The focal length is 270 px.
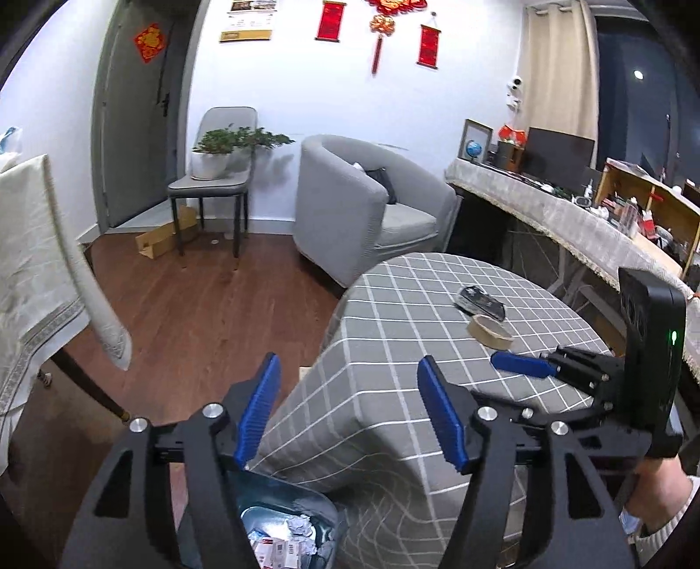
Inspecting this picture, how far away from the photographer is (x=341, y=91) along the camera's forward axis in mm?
1253

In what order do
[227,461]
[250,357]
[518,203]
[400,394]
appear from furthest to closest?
[518,203] > [250,357] > [400,394] > [227,461]

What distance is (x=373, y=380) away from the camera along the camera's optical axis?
226 millimetres

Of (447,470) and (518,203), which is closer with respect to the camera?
(447,470)

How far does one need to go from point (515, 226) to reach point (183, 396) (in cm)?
204.1

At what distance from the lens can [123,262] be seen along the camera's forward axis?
1153 mm

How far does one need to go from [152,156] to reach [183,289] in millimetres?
1683

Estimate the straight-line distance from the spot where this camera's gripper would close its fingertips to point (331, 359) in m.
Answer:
0.140

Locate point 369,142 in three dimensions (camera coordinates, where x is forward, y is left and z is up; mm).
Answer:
(1460, -132, 898)

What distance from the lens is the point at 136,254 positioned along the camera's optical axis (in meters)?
1.242

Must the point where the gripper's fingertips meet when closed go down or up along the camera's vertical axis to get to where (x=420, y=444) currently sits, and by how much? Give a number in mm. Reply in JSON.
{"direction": "down", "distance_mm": 83}

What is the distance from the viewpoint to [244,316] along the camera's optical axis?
1.011 metres

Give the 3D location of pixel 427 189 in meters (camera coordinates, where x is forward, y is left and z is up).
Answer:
(1.315, -0.418, 0.532)

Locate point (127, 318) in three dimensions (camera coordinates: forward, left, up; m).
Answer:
(0.843, 0.929, -0.119)

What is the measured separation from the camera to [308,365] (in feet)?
2.861

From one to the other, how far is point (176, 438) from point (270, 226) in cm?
171.8

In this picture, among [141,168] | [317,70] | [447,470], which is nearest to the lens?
[447,470]

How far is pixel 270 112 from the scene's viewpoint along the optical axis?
126.2 cm

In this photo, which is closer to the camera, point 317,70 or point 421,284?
point 421,284

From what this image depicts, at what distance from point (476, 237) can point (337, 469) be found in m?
1.723

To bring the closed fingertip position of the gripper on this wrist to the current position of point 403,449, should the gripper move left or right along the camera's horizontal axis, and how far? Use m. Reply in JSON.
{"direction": "right", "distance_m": 0.041}

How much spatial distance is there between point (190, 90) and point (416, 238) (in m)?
1.591

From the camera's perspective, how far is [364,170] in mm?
1404

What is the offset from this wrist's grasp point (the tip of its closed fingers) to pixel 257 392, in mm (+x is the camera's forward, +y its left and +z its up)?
(-40, 33, -3)

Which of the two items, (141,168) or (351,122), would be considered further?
(141,168)

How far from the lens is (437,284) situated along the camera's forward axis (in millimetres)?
389

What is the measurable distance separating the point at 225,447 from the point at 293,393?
261 mm
